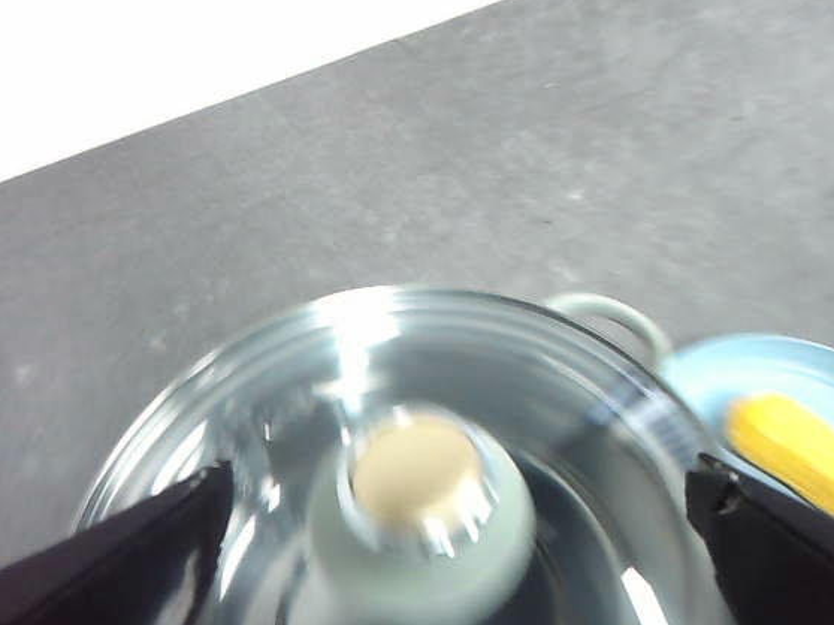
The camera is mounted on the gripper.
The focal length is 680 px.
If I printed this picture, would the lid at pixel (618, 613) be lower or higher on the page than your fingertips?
lower
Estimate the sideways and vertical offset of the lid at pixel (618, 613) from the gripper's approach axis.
right by 0.070 metres / down by 0.151 metres
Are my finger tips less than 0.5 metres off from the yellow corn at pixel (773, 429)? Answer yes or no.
yes
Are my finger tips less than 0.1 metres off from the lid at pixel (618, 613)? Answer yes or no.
no
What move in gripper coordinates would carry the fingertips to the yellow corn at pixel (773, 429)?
right by 0.175 metres / down by 0.110 metres / forward by 0.229 metres
